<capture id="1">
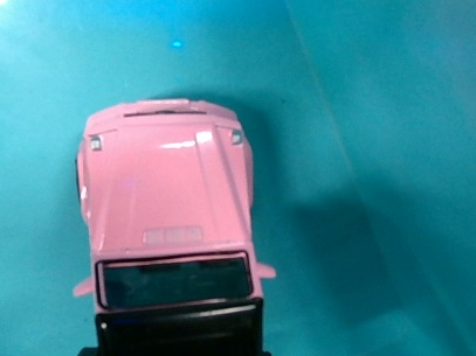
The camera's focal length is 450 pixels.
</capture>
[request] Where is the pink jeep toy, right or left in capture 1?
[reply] left
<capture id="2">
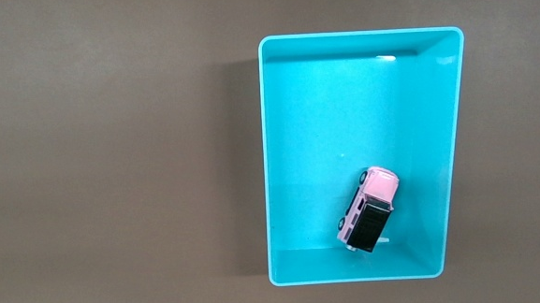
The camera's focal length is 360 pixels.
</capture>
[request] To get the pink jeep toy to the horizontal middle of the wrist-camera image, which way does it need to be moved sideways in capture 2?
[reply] left
